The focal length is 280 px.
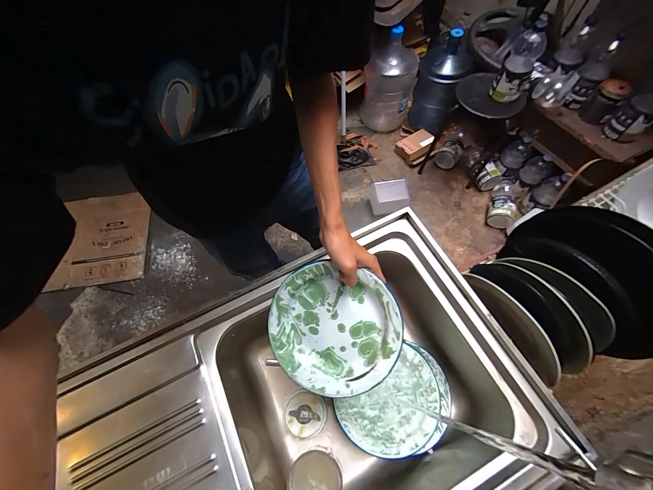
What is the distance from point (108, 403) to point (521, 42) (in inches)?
60.44

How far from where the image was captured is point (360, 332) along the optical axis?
0.456m

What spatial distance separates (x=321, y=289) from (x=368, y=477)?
396 millimetres

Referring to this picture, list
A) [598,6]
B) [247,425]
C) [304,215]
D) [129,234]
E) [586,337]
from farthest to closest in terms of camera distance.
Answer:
[129,234]
[598,6]
[304,215]
[247,425]
[586,337]

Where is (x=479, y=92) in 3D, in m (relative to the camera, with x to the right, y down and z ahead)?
(0.648, -0.648, 1.170)

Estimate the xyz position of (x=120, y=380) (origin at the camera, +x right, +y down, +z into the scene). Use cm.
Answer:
(-35.4, 23.3, 47.3)

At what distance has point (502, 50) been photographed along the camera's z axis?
125.3 cm

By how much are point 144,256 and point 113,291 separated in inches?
8.16

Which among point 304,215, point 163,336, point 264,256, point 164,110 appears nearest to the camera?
point 164,110

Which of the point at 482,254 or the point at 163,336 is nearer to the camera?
the point at 163,336

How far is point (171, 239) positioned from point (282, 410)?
1.185 m

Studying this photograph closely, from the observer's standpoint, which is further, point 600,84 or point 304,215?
point 600,84

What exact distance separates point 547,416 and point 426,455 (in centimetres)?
23.3

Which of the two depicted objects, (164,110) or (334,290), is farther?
(334,290)

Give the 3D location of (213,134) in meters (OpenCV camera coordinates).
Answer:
(-0.138, -0.135, 0.336)

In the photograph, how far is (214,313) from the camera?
503 millimetres

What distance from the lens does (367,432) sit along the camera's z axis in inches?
21.56

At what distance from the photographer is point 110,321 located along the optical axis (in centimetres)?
128.5

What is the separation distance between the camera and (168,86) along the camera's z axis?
236 millimetres

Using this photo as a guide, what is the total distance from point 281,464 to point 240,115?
2.008 ft

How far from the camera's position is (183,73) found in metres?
0.234

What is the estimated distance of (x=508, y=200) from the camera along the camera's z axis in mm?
1334

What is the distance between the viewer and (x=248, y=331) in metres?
0.634
